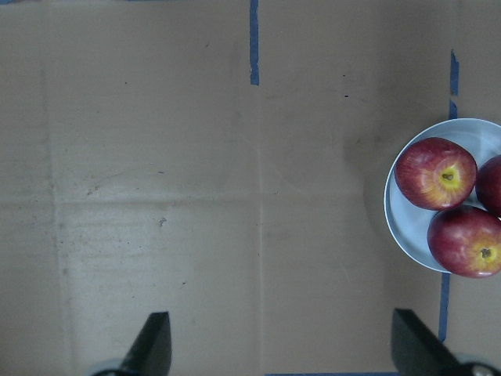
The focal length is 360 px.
<question>Which lateral direction should the plate near <479, 136> be displaced in so that it is horizontally centred in the frame, the camera remaining stationary?
Options: left | right</question>
<answer>left</answer>
<question>Which side of the apple near <435, 170> are the gripper jaws on in the image, right or left?
Options: right | left</question>
<answer>left</answer>
